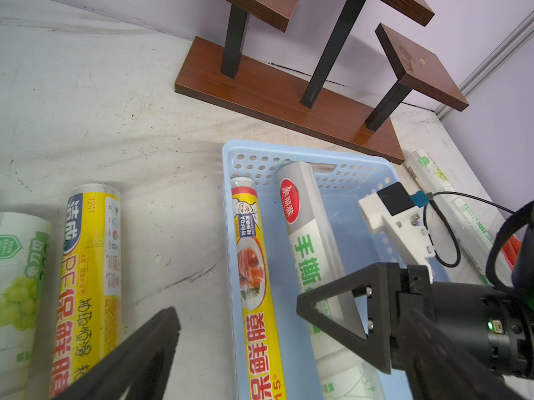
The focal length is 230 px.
From the wrist camera's view, which side of the yellow-labelled plastic wrap roll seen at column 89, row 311 faces away from the gripper: left or right? -> left
Seen from the wrist camera, should the robot steer its gripper left or right to retreat from the yellow-labelled plastic wrap roll? -> right
